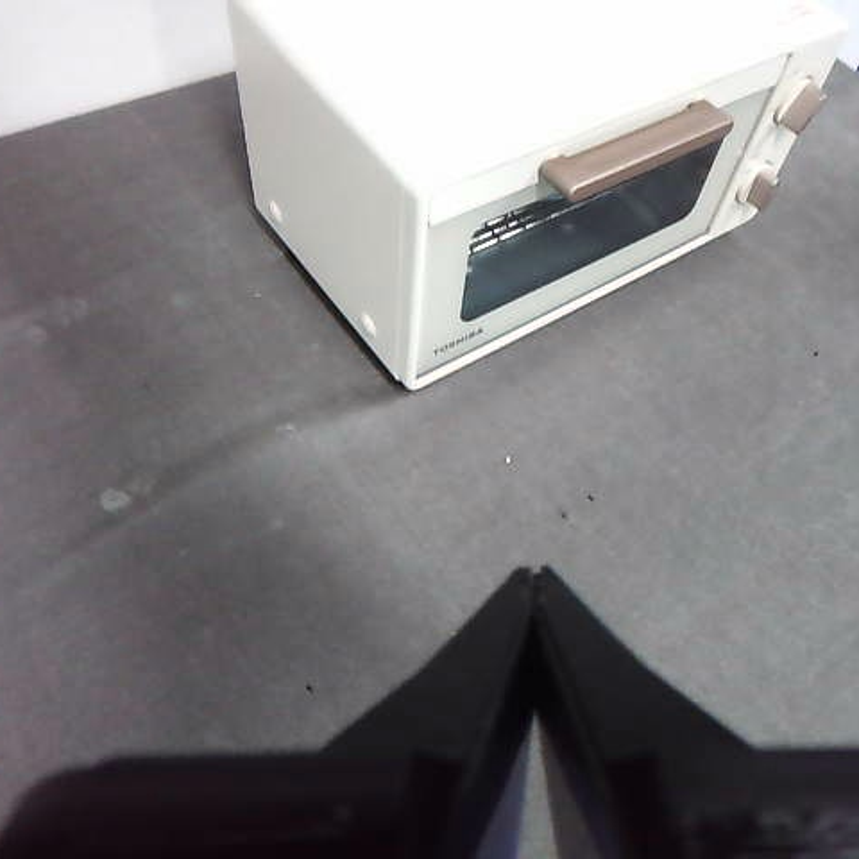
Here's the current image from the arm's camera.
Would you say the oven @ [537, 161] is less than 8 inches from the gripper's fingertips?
No.

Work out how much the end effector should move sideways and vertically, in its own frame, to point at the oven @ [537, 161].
Right: 0.1 inches, up: 2.1 inches.

